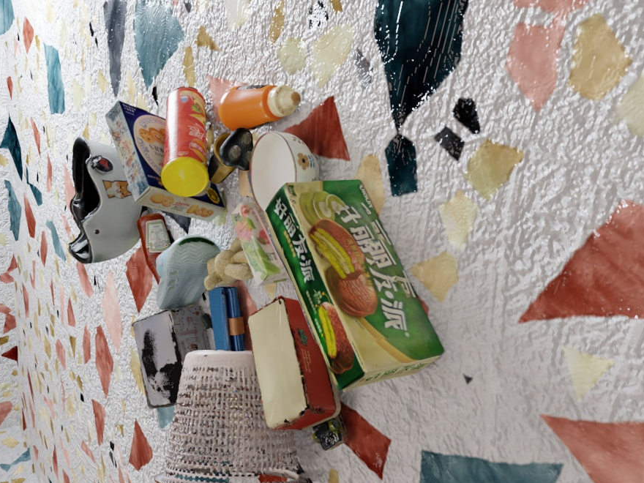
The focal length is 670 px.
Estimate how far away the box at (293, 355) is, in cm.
90.4
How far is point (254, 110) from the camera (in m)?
0.91
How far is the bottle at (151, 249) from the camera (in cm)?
136.0
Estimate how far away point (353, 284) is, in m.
0.73
